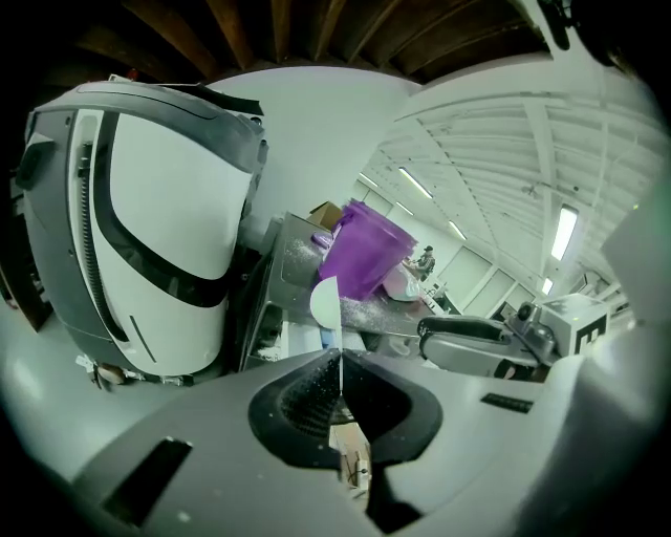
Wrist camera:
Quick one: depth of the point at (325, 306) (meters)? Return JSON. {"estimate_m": 0.13}
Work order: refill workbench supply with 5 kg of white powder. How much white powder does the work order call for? 5 kg
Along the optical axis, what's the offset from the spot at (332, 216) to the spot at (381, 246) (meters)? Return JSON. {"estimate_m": -0.90}
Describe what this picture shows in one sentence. A wide-angle view from a robot's gripper shows a cluttered metal table in a large white room, with a big white and grey machine on the left and ceiling lights overhead.
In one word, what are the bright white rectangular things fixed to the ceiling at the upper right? Lights
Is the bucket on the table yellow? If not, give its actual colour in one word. Purple
